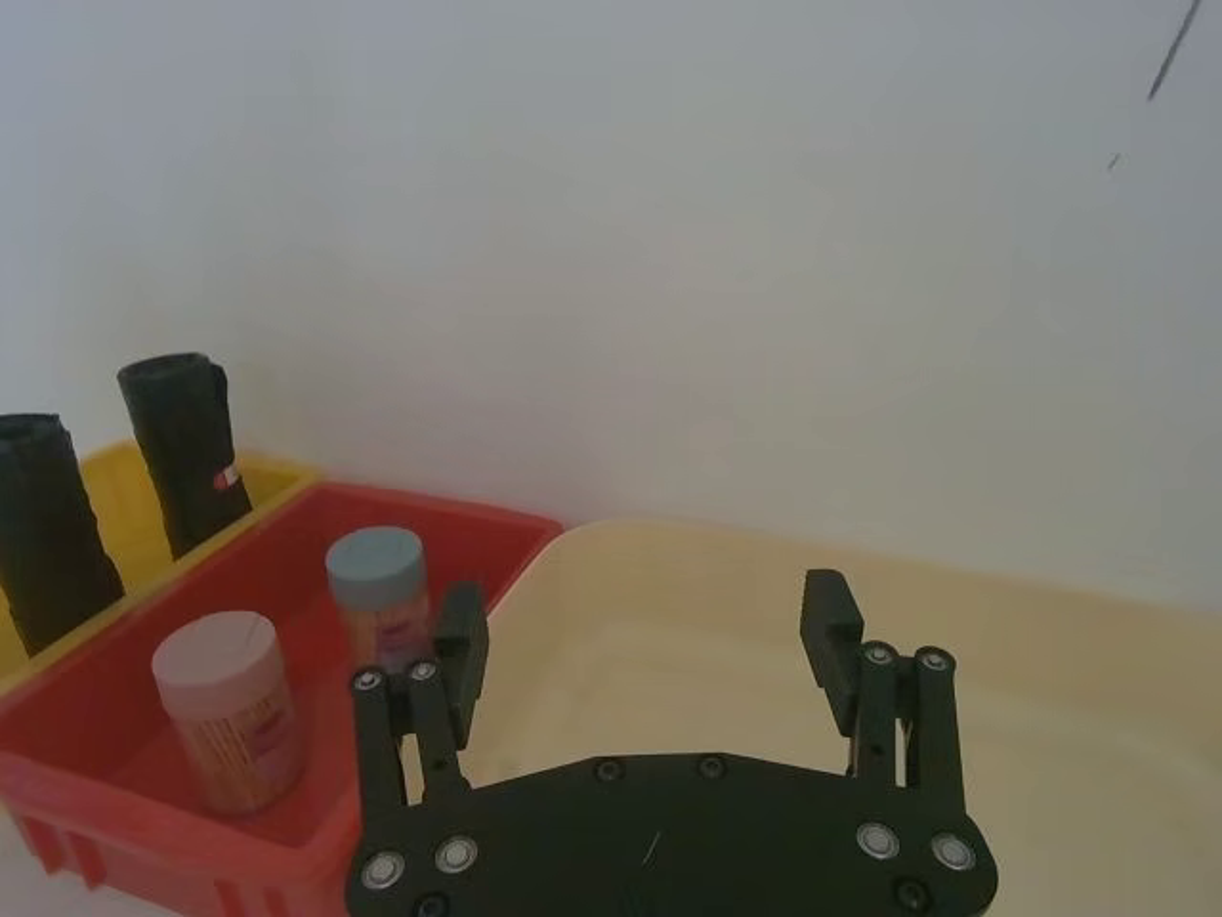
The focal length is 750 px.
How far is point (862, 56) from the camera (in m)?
0.32
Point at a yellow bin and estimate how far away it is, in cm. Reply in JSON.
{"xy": [125, 505], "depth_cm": 51.1}
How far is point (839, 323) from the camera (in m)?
0.37
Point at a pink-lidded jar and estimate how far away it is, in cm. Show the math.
Pixel: (218, 669)
Edges: (203, 617), (261, 807)
Size in pixels = sqrt((261 - 203)**2 + (807 - 617)**2) = 199 px
Real size ~ 9.1 cm
Depth = focal length * real size / size in pixels = 750 * 9.1 / 199 = 34.3 cm
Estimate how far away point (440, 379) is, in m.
0.46
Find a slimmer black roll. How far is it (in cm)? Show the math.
Pixel: (176, 392)
Edges: (164, 355), (219, 530)
Size in pixels = sqrt((219 - 164)**2 + (530 - 355)**2) = 183 px
Real size ~ 10.6 cm
Depth = focal length * real size / size in pixels = 750 * 10.6 / 183 = 43.4 cm
